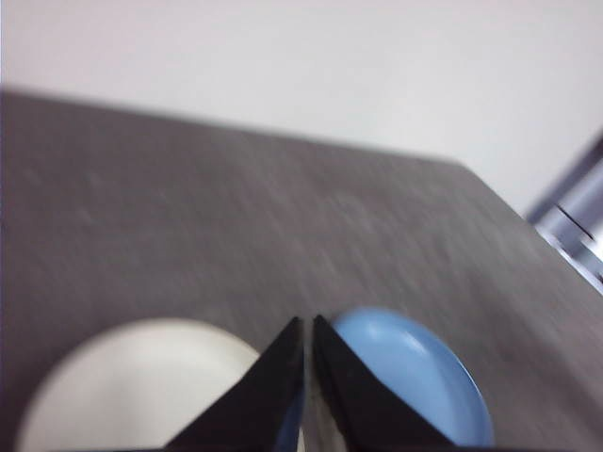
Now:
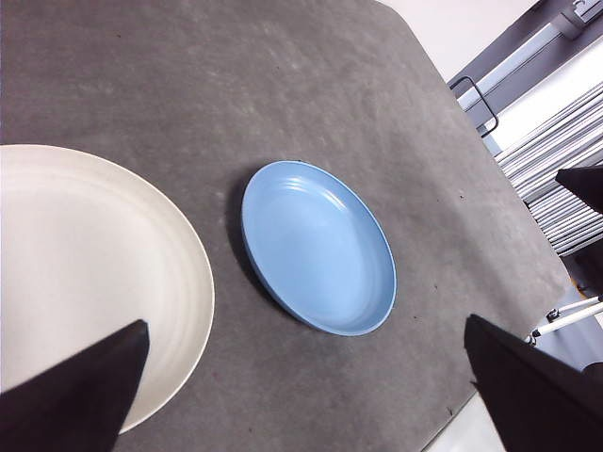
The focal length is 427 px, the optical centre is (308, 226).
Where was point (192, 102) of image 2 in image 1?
[281, 269]
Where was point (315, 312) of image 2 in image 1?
out of view
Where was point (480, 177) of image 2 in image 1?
[579, 306]
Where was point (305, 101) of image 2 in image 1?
[379, 254]
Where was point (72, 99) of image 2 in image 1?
[190, 281]
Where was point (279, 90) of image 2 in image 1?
[354, 249]
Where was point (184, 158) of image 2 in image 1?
[275, 318]
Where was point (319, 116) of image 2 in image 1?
[393, 266]
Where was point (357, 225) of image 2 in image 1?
[442, 369]
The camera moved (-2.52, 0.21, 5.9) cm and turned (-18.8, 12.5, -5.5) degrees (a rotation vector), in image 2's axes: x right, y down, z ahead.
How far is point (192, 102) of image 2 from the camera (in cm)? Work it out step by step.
Same point in image 1: (281, 269)
Lens distortion: small
With the camera's turn undone = (281, 269) rotated by (18.8, -12.5, 5.5) degrees = (185, 118)
Parallax in y = 118 - 102 = 16 px
Pixels from centre = 118 - 226 = -108 px
Depth = (focal length * move down - pixels from centre * move ahead) / parallax = (427 * 0.21 - (-108) * 5.9) / 16 = (89.67 - (-637.2)) / 16 = 726.87 / 16 = 45.4 cm
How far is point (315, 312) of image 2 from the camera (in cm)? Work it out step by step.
Same point in image 1: out of view, so can't triangulate
Depth: about 40.3 cm
